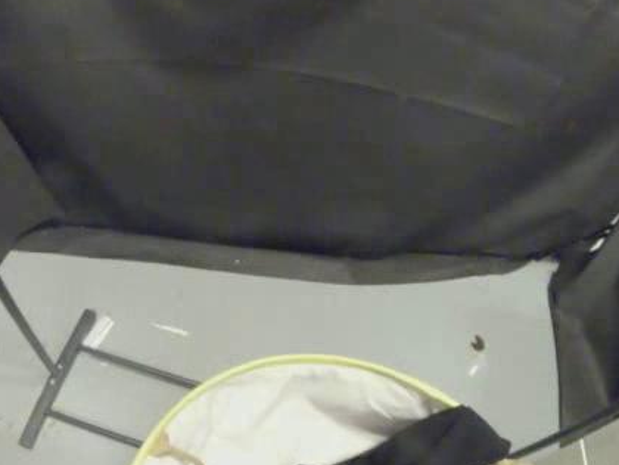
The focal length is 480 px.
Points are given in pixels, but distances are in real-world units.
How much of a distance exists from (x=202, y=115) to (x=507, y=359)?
82.3 centimetres

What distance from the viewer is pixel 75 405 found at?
0.677 meters

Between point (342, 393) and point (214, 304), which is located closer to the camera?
point (342, 393)

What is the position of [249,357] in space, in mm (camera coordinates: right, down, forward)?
(-104, 249, 794)

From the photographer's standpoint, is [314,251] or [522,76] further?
[314,251]

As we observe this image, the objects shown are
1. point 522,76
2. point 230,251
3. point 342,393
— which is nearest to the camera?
point 342,393

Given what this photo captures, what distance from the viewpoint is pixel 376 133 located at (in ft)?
2.746

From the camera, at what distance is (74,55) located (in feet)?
2.313

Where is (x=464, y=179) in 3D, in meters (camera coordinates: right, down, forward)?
(0.306, -0.126, 0.892)

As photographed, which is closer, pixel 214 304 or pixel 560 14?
pixel 560 14

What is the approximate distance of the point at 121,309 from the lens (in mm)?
815

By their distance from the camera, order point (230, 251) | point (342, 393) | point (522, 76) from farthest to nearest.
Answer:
point (230, 251) > point (522, 76) > point (342, 393)

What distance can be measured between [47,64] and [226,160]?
0.402 metres

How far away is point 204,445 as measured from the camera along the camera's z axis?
0.460 metres

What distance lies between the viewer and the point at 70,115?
78.6 centimetres

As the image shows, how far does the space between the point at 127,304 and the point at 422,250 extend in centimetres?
64.5

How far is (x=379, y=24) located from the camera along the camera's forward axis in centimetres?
69.3

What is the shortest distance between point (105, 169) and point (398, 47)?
0.607 metres

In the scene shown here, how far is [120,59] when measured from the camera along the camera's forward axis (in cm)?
72.2

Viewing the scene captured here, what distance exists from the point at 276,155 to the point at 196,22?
31.8 centimetres

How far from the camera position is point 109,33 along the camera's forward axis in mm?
685

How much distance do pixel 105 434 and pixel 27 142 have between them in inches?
25.93

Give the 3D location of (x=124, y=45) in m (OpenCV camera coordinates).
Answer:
(-0.302, -0.375, 0.704)
